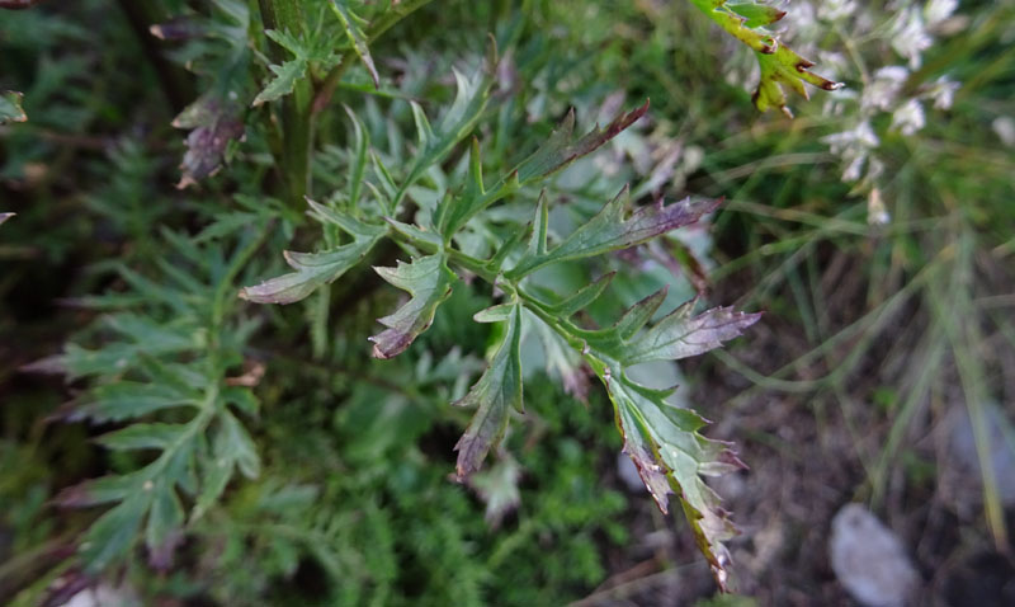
Input: Sanity check: how long is the green leaf at (676, 461) really? In centimeters, please. No need to be exact. Leave out the unit.
Output: 5
Input: Okay, the green leaf at (676, 461) versus the deeply dissected leaf at (168, 401): which one's closer to the camera?
Output: green leaf
